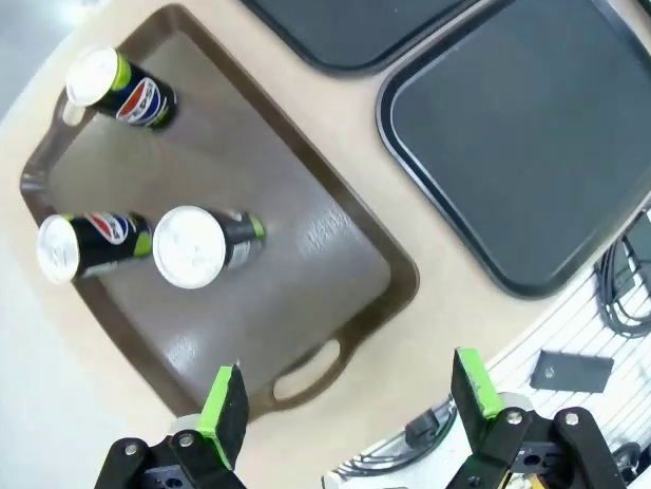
### Is the brown tray at (310, 229) less than 20 centimetres out from the lens? True or false?
False

### Can you tell if pixel (188, 155) is more than 80 centimetres away from the camera? True or false?
False

### What's the distance to pixel (595, 273) from the camera position? A rough figure will do. Don't use digits.
Forty-eight centimetres

### How far does pixel (457, 70) lie from the point of view of this shot? A rough figure will do. Don't use digits.
Thirty-three centimetres

### From the camera, how far is pixel (470, 158)? A rough figure will do. Don't use digits.
Thirty-four centimetres

### Taking depth into account, what's the distance between the brown tray at (310, 229) and pixel (457, 70)? A rough figure will do. Don't use digits.
Twenty-one centimetres

### I need the actual distance from pixel (470, 158) to pixel (188, 155), not the on-screen one. A rough figure will do. Don't use digits.
Twenty-seven centimetres

### Can you tell how far pixel (200, 118) is from the camera? A rough figure will do. Don't use digits.
Thirty-five centimetres

